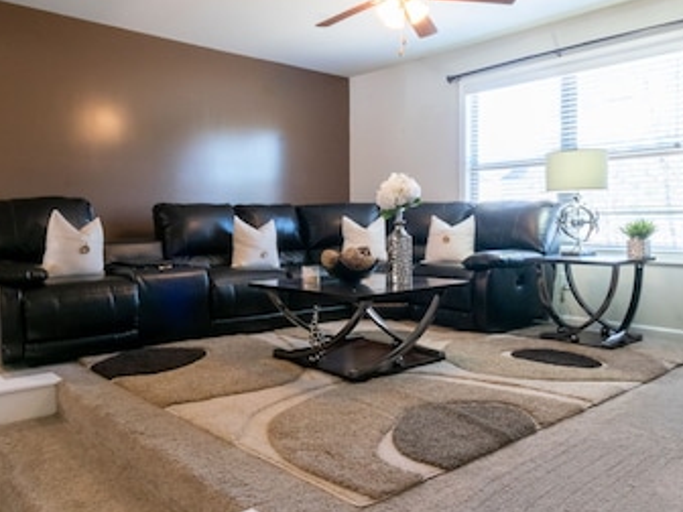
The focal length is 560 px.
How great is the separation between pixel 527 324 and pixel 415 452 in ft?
8.60

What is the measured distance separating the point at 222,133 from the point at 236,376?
297 cm

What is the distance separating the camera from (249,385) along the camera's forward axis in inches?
105

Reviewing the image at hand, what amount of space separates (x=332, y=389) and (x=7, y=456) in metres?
1.41

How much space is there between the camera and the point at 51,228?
3.34 metres

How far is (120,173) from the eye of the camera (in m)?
4.47

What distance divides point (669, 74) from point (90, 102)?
433 cm

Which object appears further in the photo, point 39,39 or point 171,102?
point 171,102

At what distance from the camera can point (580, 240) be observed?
4447mm

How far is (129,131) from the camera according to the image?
451 cm

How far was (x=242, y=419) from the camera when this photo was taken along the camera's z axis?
7.37ft

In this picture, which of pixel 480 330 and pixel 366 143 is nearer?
pixel 480 330

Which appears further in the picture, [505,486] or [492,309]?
[492,309]

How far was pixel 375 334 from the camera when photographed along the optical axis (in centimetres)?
380

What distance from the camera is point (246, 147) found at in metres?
5.33

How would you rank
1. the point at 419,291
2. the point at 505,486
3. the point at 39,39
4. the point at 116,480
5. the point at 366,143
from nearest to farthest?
the point at 505,486 → the point at 116,480 → the point at 419,291 → the point at 39,39 → the point at 366,143

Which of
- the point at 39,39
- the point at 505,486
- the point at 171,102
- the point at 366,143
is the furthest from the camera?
the point at 366,143

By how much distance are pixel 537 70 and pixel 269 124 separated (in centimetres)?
250

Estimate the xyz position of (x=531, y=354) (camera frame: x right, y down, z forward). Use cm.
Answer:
(110, 57, 338)

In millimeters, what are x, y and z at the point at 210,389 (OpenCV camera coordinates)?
(-617, 613, 2592)

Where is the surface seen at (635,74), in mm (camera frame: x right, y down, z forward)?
(2171, -1365, 4262)

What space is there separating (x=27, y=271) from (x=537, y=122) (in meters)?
4.03

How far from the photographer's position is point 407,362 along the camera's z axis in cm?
307
